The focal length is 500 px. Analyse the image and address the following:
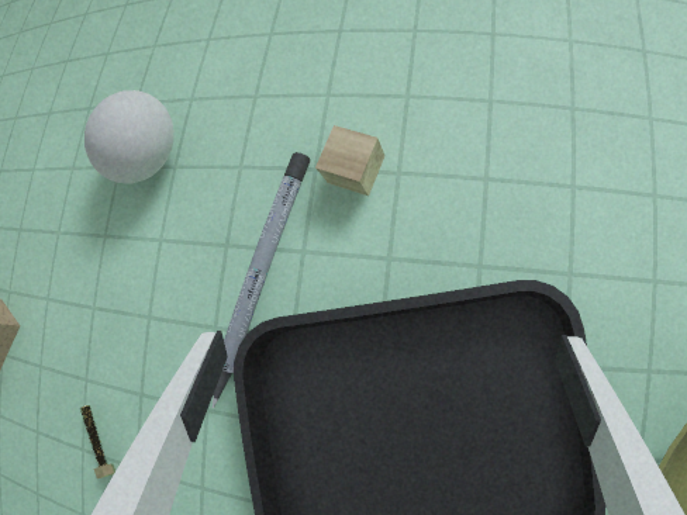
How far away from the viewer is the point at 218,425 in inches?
10.54

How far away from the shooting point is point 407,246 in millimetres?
260

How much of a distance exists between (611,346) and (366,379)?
12.7 centimetres

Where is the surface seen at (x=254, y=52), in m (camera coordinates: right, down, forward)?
(-0.060, -0.133, 0.307)

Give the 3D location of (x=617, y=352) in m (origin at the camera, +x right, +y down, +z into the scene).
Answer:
(0.138, 0.048, 0.225)

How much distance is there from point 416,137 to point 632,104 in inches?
5.04

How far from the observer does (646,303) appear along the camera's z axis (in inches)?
8.85

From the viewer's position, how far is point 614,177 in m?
0.240

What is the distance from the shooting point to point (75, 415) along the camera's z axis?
293 millimetres

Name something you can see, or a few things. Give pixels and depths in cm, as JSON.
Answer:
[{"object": "pen", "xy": [261, 263], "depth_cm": 26.7}, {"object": "bolt", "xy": [96, 443], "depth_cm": 27.6}, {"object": "tray", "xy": [417, 439], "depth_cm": 23.9}, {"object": "ball", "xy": [128, 137], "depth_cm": 25.9}, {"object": "cube", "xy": [351, 159], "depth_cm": 25.0}]

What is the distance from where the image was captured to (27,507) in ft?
0.963

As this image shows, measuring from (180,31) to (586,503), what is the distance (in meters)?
0.391

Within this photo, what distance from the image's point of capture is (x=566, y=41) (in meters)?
0.260

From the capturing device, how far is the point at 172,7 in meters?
0.335
